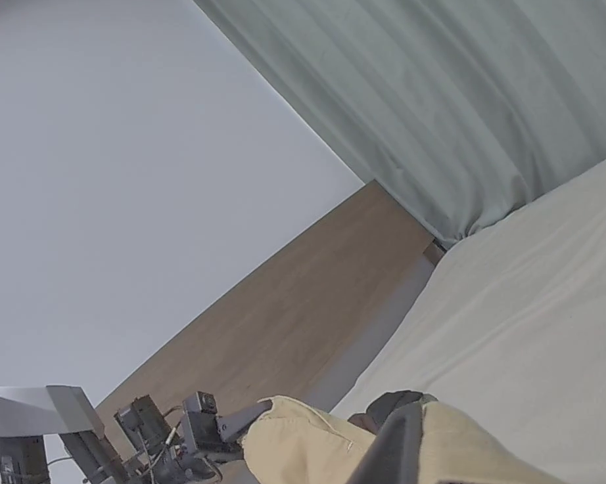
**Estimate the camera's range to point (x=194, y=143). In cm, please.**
143.5 cm

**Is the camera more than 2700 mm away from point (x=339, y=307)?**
no

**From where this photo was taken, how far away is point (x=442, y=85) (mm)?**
1069 mm

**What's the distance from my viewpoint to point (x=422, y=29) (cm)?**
100.8 cm

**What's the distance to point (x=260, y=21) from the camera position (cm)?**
148.0 cm

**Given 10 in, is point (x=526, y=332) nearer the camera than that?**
no

